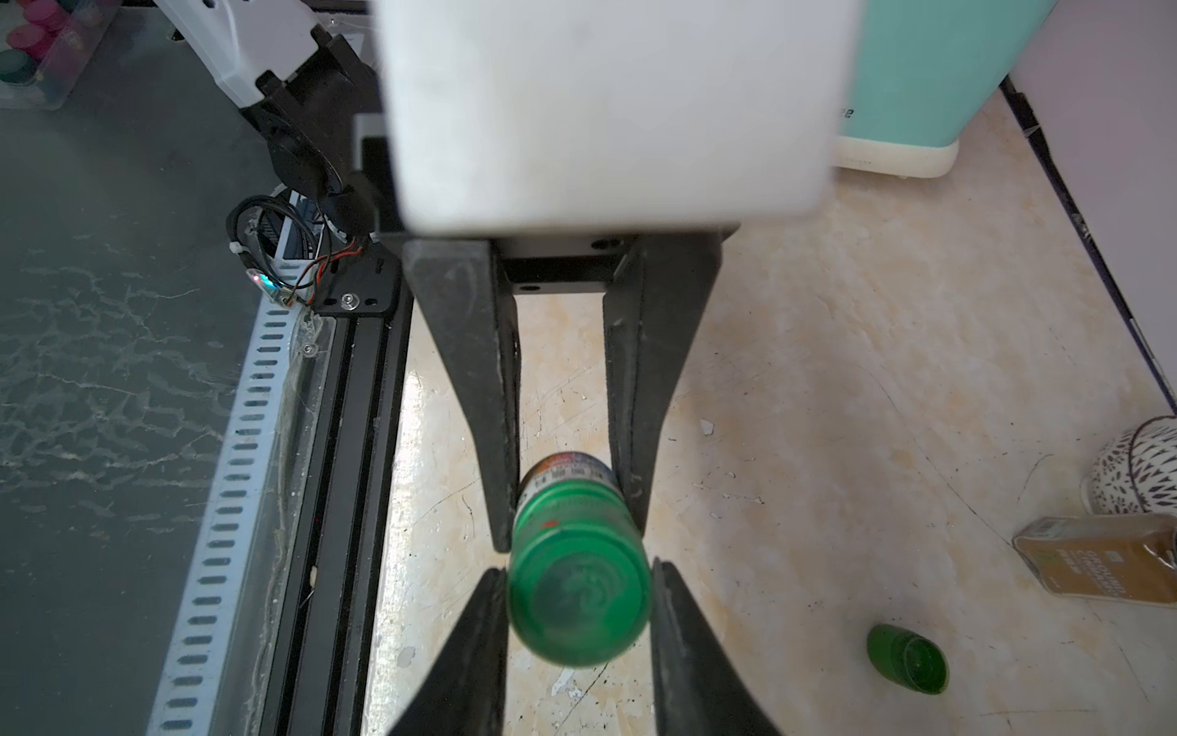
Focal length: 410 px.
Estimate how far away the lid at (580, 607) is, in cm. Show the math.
Physical span ≈ 3.3 cm
Edges: (576, 522), (584, 666)
Apparent span = √((584 − 576)² + (666 − 522)²) = 144 px
Depth = focal length × physical span ÷ apparent span = 410 × 3.3 ÷ 144 = 9.4 cm
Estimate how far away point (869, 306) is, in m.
0.40
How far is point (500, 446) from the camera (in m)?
0.10
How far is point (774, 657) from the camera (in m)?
0.30
